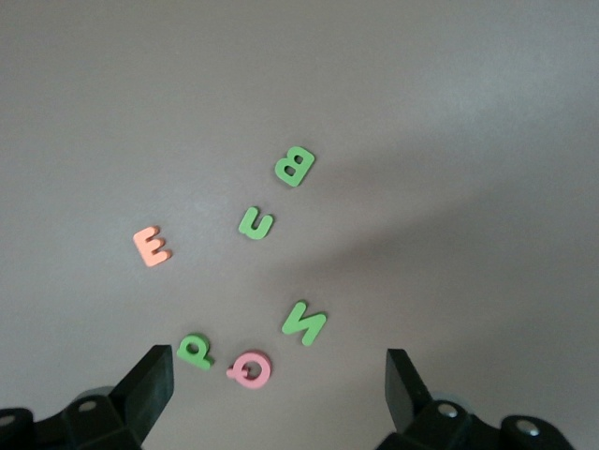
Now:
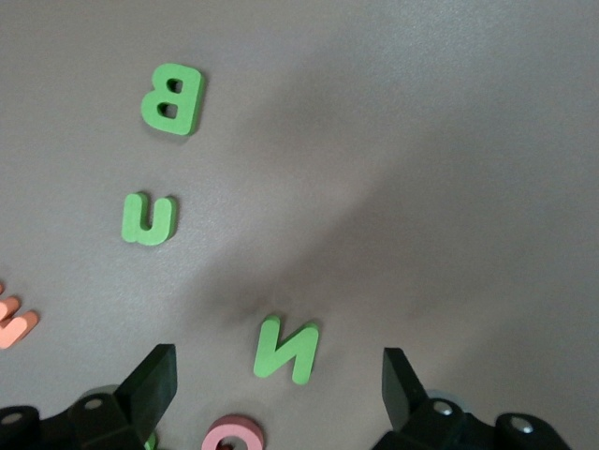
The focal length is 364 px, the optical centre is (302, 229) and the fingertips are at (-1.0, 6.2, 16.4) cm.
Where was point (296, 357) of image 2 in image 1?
[308, 329]
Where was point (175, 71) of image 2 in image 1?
[300, 152]
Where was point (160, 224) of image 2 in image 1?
[262, 229]
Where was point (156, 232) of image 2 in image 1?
[258, 232]
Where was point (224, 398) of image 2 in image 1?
[256, 339]
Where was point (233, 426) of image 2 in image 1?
[257, 355]
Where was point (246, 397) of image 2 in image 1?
[270, 342]
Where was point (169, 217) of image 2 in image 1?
[269, 226]
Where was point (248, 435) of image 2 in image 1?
[264, 364]
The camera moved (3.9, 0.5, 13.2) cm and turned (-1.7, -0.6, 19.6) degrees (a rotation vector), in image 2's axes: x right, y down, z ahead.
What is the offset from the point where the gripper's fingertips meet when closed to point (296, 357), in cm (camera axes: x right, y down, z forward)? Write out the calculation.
In image 1: (308, 329)
Lens distortion: small
With the camera's turn undone = (308, 329) rotated by (1.7, 0.6, -19.6) degrees = (343, 309)
Disparity in y = 309 - 357 = -48 px
Pixels from centre = 309 - 229 = 80 px
Depth = (focal length * move down - pixels from centre * move ahead) / disparity = (364 * 0.5 - 80 * 13.2) / (-48) = (182 - 1056) / (-48) = -874 / (-48) = 18.2 cm
Right of the camera = (x - centre x) * depth / focal length = (296 - 302) * 18.2 / 364 = -0.3 cm
Down from the camera = (y - centre y) * depth / focal length = (357 - 229) * 18.2 / 364 = 6.4 cm
Offset = (right, down, depth) - fingertips = (-0.3, 6.4, 18.2) - (-1.0, 6.2, 16.4) = (0.7, 0.2, 1.8) cm
Would closing now pinch that exact spot? no
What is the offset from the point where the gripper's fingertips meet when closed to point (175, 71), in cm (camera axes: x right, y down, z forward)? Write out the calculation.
In image 1: (300, 152)
Lens distortion: small
With the camera's turn undone = (300, 152) rotated by (1.7, 0.6, -19.6) degrees = (276, 145)
Disparity in x = 276 - 175 = 101 px
Pixels from centre = 276 - 302 = -26 px
Depth = (focal length * move right - pixels from centre * move ahead) / disparity = (364 * 3.9 - (-26) * 13.2) / 101 = (1419.6 - (-343.2)) / 101 = 1762.8 / 101 = 17.5 cm
Right of the camera = (x - centre x) * depth / focal length = (175 - 302) * 17.5 / 364 = -6.1 cm
Down from the camera = (y - centre y) * depth / focal length = (71 - 229) * 17.5 / 364 = -7.6 cm
Offset = (right, down, depth) - fingertips = (-6.1, -7.6, 17.5) - (-1.0, 6.2, 16.4) = (-5.1, -13.8, 1.1) cm
Would closing now pinch that exact spot? no
